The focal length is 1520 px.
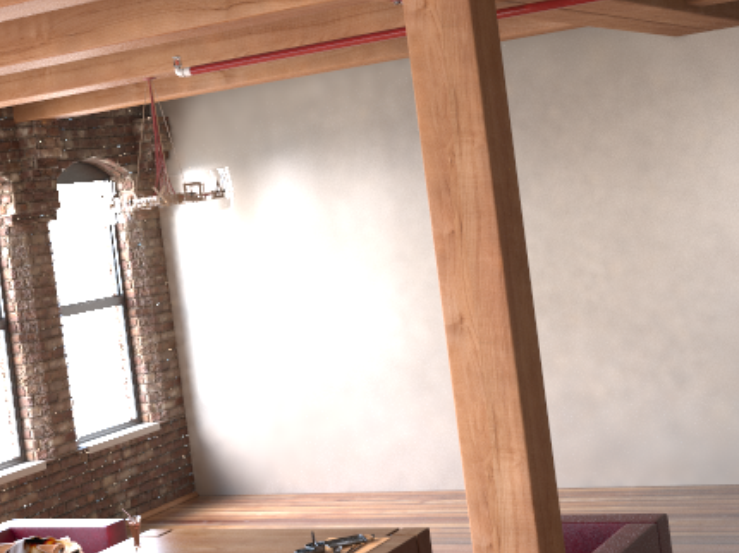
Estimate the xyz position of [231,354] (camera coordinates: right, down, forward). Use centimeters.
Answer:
(-112, 63, 1228)

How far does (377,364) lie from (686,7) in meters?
4.14

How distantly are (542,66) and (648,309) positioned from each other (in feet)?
6.16

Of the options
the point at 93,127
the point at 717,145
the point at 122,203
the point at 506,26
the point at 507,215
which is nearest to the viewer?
the point at 507,215

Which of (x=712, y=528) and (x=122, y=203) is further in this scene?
(x=712, y=528)

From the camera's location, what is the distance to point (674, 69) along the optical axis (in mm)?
10468

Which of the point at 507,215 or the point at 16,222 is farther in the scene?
the point at 16,222

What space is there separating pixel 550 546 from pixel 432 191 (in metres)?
1.53

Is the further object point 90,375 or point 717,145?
point 90,375

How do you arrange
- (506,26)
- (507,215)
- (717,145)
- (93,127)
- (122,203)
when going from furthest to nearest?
1. (93,127)
2. (717,145)
3. (506,26)
4. (122,203)
5. (507,215)

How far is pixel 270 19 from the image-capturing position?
673 centimetres

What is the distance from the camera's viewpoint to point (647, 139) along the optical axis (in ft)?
34.8

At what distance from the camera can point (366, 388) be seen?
11765 mm

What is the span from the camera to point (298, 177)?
38.8 feet

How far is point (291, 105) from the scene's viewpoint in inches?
464

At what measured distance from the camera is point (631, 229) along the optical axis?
10724 millimetres

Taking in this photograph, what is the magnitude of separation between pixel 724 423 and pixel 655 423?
48 cm

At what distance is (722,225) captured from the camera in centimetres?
1044

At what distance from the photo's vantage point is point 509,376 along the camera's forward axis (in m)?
6.18

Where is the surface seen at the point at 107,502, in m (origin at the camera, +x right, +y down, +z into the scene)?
(-1.98, 1.71, 11.49)

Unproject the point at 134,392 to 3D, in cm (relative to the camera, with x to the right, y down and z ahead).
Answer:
(-189, 93, 1220)

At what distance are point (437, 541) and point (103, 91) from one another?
3.80m

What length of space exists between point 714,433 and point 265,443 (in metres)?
3.58
